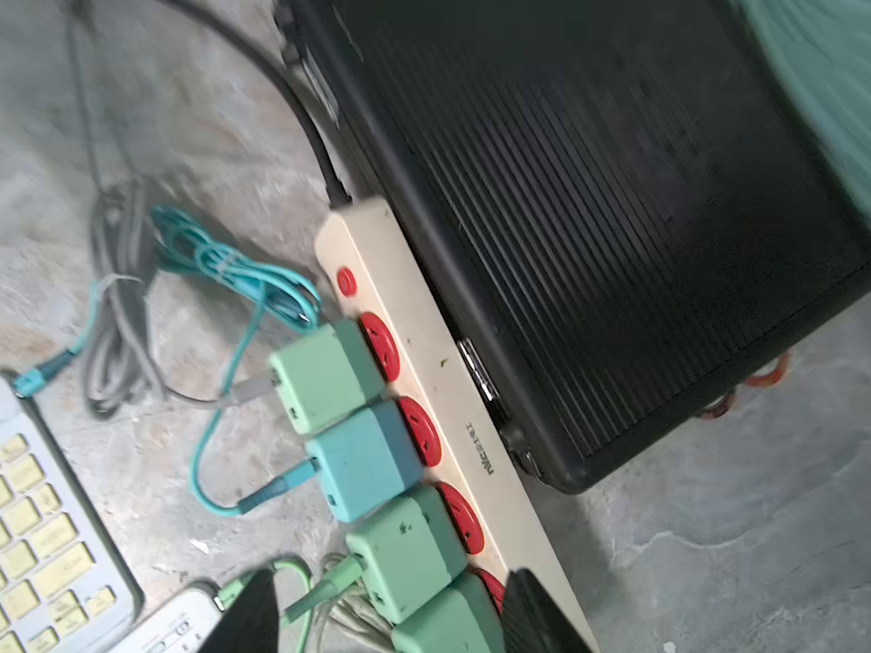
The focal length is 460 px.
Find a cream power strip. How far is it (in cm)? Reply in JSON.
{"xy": [366, 260], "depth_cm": 22.5}
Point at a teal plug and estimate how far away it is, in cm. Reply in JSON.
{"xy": [448, 637], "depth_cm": 21.2}
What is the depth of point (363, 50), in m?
0.221
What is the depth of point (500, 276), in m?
0.217
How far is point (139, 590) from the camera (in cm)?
24.7
